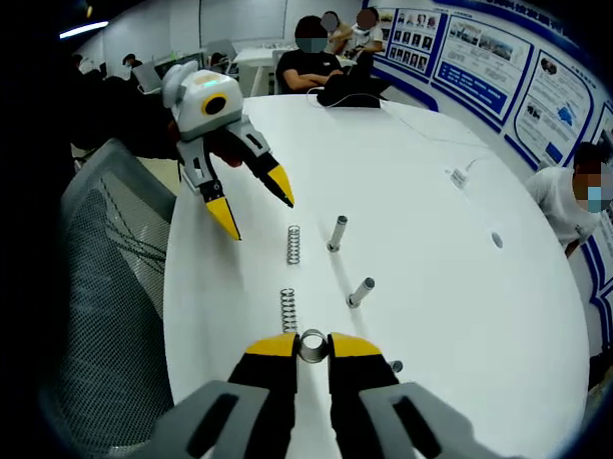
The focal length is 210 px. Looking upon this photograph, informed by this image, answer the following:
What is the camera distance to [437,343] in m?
0.20

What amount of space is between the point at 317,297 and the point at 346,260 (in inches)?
2.47

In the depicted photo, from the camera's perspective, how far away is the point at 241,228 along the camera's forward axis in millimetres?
282

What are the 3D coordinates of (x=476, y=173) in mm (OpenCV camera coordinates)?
(495, -170, 457)

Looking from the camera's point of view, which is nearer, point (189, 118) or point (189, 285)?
point (189, 118)

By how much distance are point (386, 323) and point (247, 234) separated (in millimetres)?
208

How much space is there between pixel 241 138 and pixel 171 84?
10.5 centimetres

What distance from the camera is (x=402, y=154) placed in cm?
44.1

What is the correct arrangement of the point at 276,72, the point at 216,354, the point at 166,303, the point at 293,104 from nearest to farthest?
1. the point at 216,354
2. the point at 166,303
3. the point at 293,104
4. the point at 276,72

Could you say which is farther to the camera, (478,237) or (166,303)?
(478,237)

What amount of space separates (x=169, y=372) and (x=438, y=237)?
0.42 m

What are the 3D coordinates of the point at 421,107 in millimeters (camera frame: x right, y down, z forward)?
(1500, -1642, 2163)

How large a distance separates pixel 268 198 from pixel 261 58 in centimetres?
183.2

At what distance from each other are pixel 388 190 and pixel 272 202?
0.20 m

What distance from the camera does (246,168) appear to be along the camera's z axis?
1.181 feet

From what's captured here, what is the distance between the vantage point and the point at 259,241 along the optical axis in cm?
27.1

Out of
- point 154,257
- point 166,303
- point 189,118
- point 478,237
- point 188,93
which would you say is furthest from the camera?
point 478,237

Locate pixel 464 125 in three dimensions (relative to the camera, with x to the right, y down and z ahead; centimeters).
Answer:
(79.9, -54.4, 76.0)

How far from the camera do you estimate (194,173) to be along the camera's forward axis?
19.2cm

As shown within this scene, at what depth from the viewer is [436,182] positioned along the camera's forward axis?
391 mm

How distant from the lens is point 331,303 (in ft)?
0.75

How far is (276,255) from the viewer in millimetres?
262

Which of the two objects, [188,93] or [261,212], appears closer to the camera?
[188,93]
